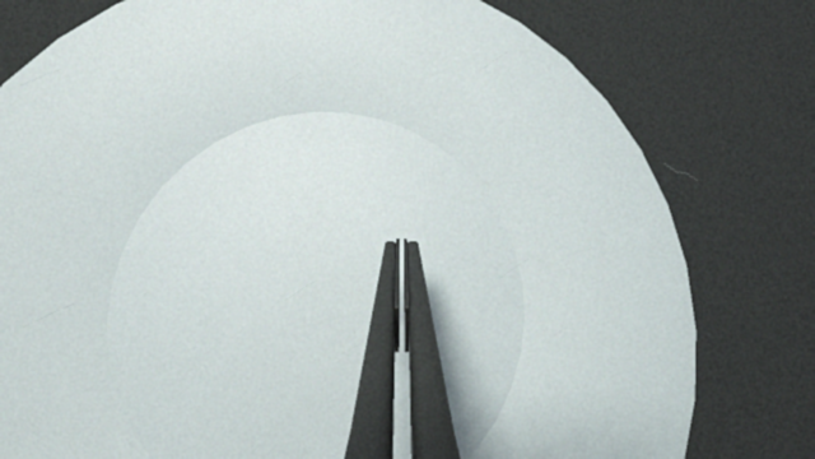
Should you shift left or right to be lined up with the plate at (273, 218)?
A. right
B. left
B.
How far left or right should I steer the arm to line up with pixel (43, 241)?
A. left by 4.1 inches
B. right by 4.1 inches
A.
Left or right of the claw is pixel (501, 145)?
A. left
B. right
B.
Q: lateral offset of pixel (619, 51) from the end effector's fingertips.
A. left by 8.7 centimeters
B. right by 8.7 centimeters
B.
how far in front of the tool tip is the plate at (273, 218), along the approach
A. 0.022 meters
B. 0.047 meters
A.
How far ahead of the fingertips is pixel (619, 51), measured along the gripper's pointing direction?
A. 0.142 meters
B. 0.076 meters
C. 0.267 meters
B.
